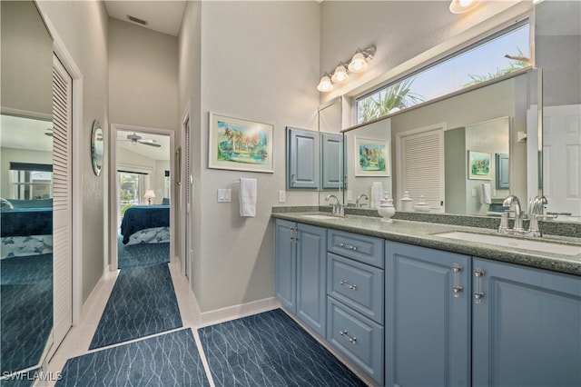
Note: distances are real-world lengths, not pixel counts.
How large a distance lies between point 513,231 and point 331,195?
158 centimetres

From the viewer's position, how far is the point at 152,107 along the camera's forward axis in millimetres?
3664

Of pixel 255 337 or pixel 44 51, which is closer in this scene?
pixel 44 51

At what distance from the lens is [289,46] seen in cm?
261

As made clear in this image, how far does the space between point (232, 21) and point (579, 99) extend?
2.47 m

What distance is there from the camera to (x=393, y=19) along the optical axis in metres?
1.99

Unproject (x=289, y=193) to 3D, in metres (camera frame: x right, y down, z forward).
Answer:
(-0.01, 0.00, 2.58)

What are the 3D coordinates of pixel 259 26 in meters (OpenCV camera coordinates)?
(-0.31, -1.63, 2.43)

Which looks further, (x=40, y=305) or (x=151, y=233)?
(x=151, y=233)

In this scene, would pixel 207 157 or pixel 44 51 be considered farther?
pixel 207 157

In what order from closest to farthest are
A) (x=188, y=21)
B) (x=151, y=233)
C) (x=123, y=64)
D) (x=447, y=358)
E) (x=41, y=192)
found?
1. (x=447, y=358)
2. (x=41, y=192)
3. (x=188, y=21)
4. (x=123, y=64)
5. (x=151, y=233)

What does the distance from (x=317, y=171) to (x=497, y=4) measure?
1.82 meters

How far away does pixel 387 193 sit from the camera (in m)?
2.12

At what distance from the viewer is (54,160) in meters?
1.76

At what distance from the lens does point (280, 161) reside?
2.53 m

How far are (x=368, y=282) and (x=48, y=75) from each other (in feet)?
7.28

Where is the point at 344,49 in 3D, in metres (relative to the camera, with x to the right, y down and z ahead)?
(0.54, -1.45, 2.50)

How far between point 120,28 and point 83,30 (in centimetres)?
162

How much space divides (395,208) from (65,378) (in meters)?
2.48

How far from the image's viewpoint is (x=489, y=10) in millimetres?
1471

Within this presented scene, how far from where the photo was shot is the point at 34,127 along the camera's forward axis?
52.4 inches

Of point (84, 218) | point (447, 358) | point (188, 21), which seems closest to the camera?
point (447, 358)

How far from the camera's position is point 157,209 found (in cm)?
502
